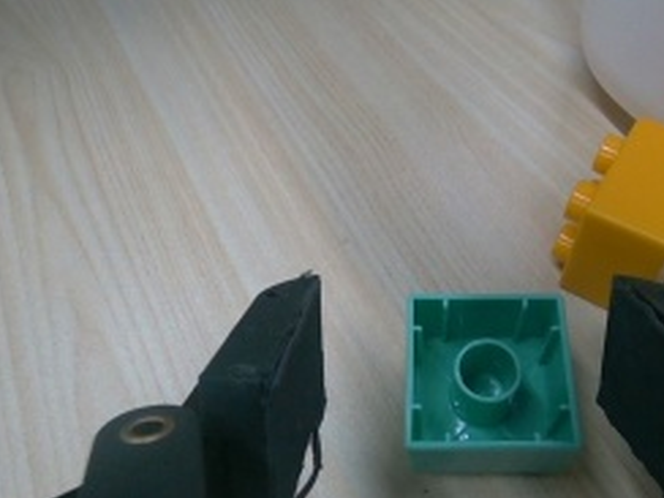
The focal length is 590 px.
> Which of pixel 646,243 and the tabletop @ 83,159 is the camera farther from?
tabletop @ 83,159
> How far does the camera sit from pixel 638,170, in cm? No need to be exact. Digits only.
12
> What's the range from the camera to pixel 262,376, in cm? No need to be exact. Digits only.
7
